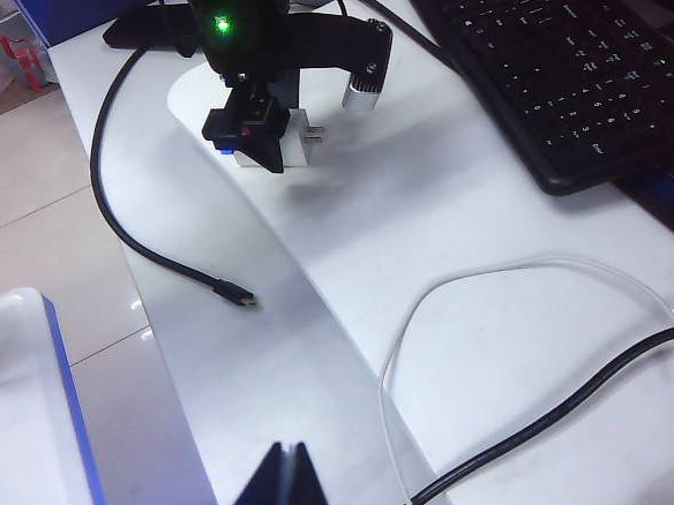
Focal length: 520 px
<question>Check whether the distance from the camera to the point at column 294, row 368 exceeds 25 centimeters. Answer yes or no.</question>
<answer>Yes</answer>
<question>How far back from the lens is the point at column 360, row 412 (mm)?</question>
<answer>About 391 millimeters</answer>
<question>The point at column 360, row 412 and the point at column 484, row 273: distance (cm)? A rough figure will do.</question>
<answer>About 14 centimeters</answer>
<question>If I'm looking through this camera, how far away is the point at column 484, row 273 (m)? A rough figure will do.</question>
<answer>About 0.39 meters</answer>
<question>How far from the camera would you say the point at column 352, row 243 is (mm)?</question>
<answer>About 422 millimeters</answer>
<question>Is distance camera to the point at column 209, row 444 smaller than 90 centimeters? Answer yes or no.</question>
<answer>Yes</answer>
